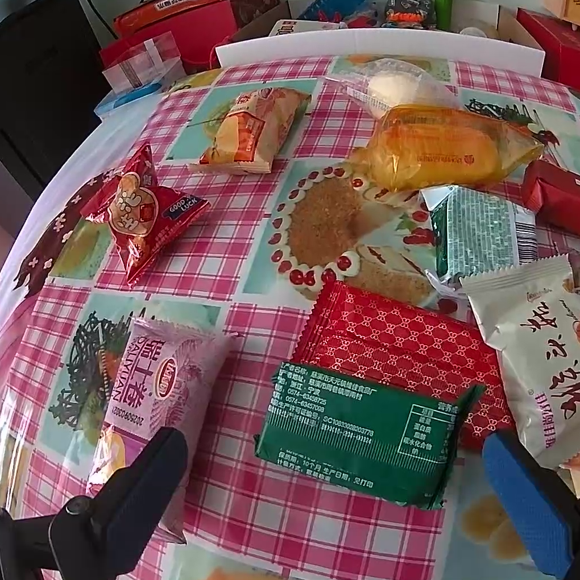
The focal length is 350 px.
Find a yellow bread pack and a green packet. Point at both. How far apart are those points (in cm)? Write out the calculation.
Yellow bread pack: at (418, 146), depth ≈ 16.5 cm
Green packet: at (383, 442), depth ≈ 11.9 cm
Difference across the image ≈ 14.1 cm
Depth difference = 16.5 − 11.9 = 4.6 cm
Straight-line distance = √(difference across the image² + depth difference²) = √(14.1² + 4.6²) = 14.8 cm
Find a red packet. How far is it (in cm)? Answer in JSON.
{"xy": [566, 201], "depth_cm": 16.0}
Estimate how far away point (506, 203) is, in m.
0.162
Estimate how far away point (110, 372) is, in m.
0.179
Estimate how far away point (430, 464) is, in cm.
11.6
